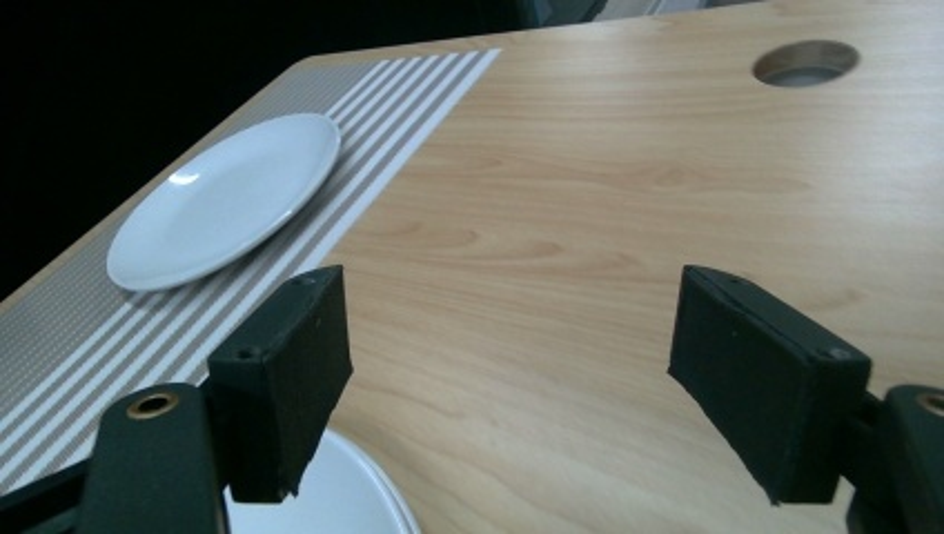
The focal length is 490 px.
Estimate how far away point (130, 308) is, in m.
0.345
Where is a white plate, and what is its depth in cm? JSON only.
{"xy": [223, 201], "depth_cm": 40.8}
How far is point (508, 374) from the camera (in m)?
0.202
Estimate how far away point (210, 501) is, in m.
0.049
